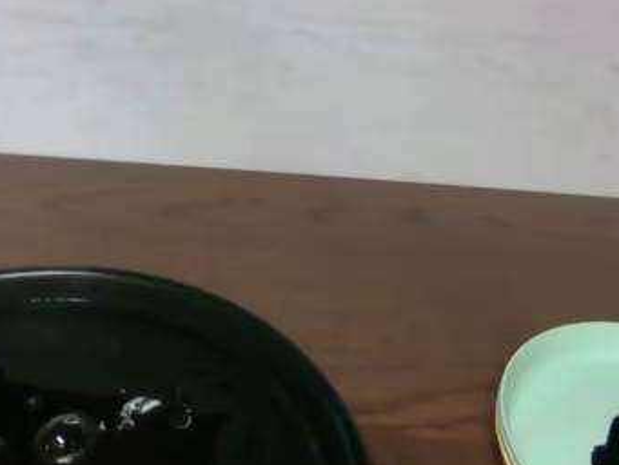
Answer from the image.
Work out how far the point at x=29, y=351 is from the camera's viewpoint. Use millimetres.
348 mm
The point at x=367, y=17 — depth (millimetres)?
561 mm
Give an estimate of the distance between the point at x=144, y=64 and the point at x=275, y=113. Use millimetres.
135 mm
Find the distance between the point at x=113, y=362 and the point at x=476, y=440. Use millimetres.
214 mm
